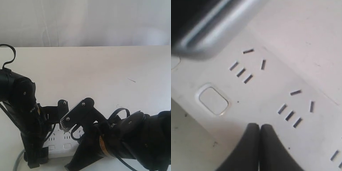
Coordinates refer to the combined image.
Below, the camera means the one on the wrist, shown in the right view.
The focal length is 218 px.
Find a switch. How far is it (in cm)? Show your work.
Location: (212, 100)
Opposite edges: (203, 91), (224, 110)
Size in pixels = sqrt((224 - 203)^2 + (110 - 91)^2) = 28 px
True size: about 1.9 cm
Distance = focal length * true size / size in pixels = 218 * 1.9 / 28 = 14.8 cm
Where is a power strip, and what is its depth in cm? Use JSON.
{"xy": [267, 96], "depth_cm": 14.4}
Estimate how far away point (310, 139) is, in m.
0.140
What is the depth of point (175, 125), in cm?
15.1
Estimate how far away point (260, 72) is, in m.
0.148
